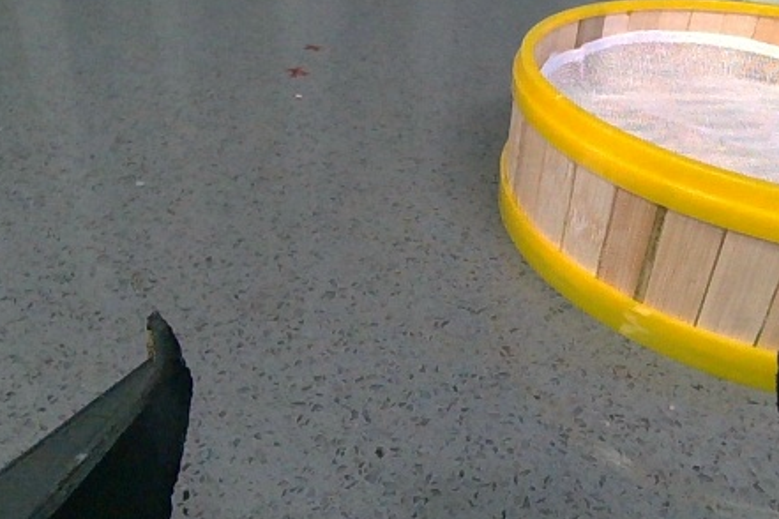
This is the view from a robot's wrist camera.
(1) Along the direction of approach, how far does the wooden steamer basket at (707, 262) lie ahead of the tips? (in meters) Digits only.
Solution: 0.097
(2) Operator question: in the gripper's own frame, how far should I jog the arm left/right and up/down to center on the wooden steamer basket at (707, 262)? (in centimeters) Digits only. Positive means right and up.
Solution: [+7.8, -4.4]
